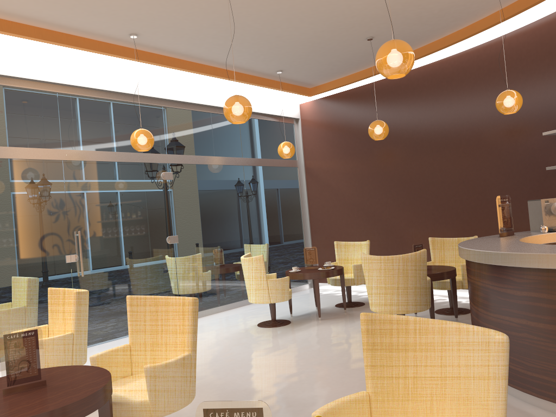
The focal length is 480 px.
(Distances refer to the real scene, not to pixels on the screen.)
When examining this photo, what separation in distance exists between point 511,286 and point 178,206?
532 centimetres

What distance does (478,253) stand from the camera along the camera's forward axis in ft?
12.3

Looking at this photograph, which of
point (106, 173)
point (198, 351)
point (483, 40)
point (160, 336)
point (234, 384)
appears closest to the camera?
point (160, 336)

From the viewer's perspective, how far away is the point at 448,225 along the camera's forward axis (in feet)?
25.6

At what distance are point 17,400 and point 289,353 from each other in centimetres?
323

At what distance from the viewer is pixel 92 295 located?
6.49 meters

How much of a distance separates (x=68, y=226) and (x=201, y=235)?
2.21 meters

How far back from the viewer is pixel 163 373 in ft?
9.54

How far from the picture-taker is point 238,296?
8417 millimetres

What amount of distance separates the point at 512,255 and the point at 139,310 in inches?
106

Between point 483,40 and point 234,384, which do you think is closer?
point 234,384

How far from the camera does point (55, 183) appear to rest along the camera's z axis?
20.5 feet

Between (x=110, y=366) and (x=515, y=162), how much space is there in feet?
19.6

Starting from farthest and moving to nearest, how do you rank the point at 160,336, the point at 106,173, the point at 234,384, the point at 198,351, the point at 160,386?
the point at 106,173 → the point at 198,351 → the point at 234,384 → the point at 160,336 → the point at 160,386

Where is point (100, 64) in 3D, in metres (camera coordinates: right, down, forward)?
(-2.49, -2.02, 6.75)

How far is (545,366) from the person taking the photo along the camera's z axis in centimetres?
326

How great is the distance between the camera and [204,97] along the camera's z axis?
8.09m

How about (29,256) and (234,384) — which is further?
(29,256)

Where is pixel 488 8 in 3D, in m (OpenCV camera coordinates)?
(2.78, -2.64, 6.36)

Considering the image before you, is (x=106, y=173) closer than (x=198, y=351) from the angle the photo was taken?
No

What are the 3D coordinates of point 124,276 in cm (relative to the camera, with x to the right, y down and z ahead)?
(-219, 96, 685)

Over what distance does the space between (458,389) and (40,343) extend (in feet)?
7.08

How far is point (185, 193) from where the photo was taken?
776 cm
